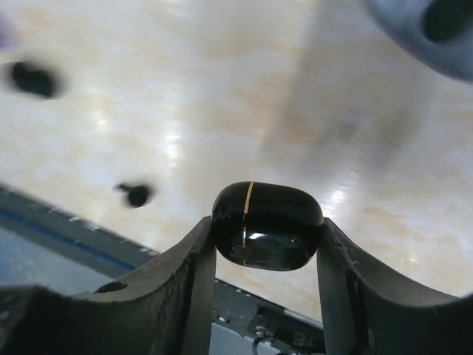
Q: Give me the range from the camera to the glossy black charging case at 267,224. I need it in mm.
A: About 114mm.
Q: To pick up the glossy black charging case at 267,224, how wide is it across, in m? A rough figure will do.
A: About 0.04m.
